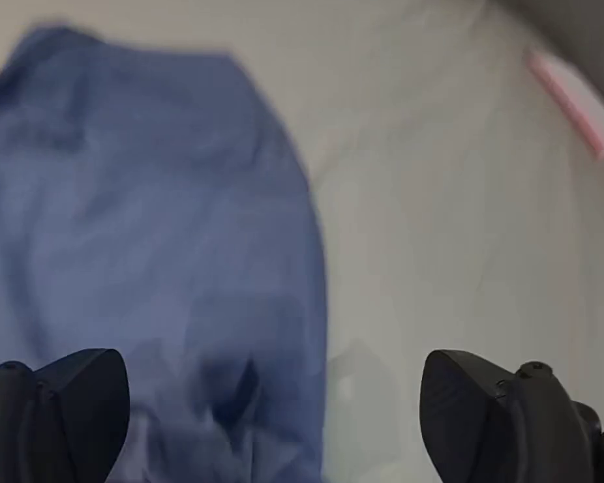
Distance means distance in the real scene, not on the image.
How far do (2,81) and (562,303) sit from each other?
1.455ft

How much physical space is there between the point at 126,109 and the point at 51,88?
0.06 m

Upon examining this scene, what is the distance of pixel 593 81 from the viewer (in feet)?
1.51

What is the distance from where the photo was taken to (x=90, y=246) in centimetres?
17.5

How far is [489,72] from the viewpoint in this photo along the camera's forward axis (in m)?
0.39

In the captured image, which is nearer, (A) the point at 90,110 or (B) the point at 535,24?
(A) the point at 90,110

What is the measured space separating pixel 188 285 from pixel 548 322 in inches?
9.31

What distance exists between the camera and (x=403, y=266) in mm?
217

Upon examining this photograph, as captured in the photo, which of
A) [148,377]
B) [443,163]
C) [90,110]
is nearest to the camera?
[148,377]

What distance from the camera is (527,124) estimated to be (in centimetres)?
34.7

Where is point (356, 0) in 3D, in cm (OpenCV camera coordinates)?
(7.4, -30.1, 39.8)

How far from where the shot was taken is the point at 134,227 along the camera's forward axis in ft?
0.61

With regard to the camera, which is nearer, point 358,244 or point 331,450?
point 331,450

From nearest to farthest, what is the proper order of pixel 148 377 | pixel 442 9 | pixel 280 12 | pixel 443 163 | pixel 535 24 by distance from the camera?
pixel 148 377
pixel 443 163
pixel 280 12
pixel 442 9
pixel 535 24

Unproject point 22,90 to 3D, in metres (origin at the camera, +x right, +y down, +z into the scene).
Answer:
(-0.199, -0.102, 0.197)

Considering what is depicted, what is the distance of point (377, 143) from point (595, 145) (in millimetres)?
349

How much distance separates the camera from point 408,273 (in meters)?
0.22

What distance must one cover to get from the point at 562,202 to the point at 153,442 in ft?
1.19

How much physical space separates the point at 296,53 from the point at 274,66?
0.03 m

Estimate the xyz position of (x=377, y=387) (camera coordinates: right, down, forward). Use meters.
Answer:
(0.038, 0.075, 0.178)

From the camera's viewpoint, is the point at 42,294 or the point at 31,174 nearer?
the point at 42,294

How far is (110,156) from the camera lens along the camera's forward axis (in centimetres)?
20.2

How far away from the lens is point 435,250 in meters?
0.23
